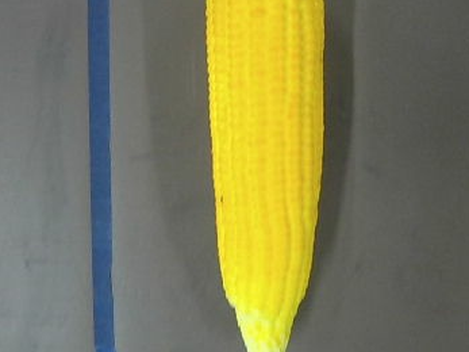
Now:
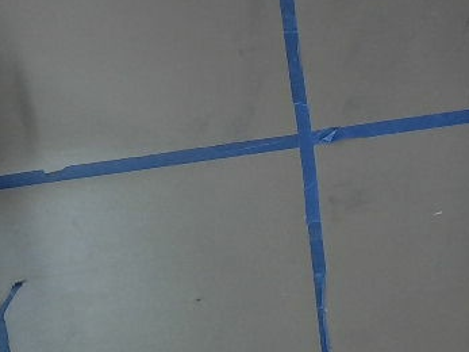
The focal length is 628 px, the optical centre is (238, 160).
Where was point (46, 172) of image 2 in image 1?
out of view
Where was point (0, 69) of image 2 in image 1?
out of view
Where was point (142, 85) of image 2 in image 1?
out of view
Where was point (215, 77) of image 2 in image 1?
out of view
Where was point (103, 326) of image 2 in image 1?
out of view
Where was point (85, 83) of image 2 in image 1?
out of view
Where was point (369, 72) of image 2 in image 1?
[209, 318]
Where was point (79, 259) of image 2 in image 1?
out of view
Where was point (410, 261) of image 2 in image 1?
out of view
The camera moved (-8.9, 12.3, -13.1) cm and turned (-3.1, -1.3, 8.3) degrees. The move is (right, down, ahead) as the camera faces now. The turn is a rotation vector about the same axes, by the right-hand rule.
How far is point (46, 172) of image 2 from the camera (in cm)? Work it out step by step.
Match in image 1: out of view, so can't triangulate
Depth ≈ 45.1 cm
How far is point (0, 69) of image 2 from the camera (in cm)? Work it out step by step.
Match in image 1: out of view, so can't triangulate
Depth ≈ 43.8 cm
